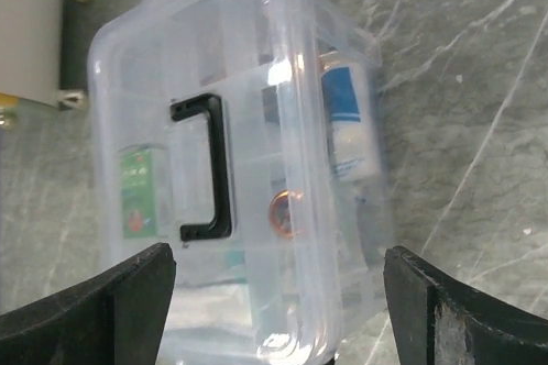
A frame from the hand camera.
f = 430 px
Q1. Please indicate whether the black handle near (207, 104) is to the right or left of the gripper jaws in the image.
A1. left

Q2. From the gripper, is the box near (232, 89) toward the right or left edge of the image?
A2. left

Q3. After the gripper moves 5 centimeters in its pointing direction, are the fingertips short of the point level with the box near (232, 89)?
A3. Yes

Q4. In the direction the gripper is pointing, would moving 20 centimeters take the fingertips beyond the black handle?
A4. Yes

